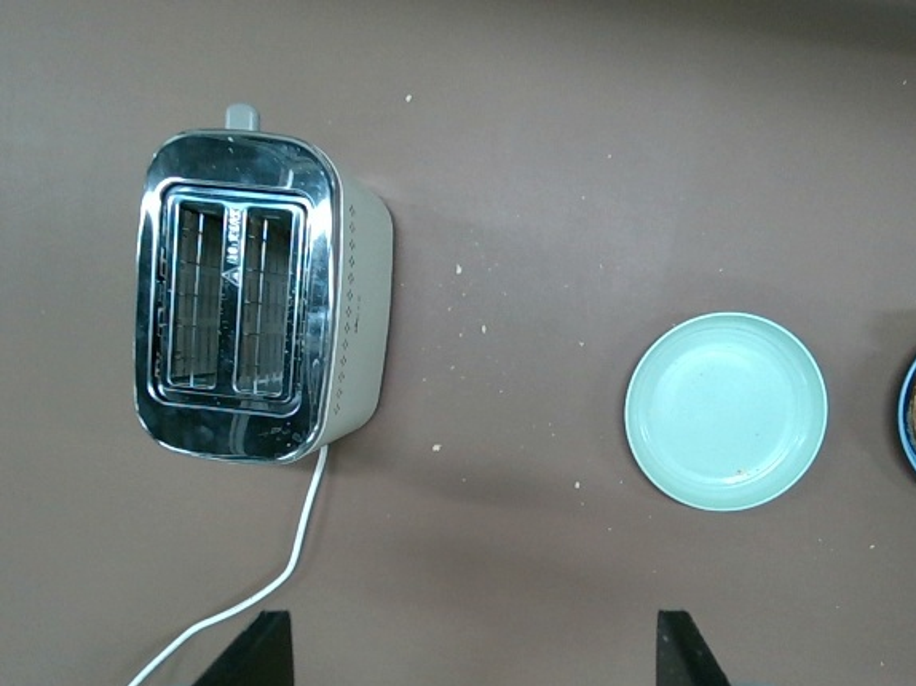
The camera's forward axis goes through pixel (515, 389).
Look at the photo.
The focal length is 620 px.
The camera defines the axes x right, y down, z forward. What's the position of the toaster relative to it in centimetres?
(-19.3, -11.0, 47.8)
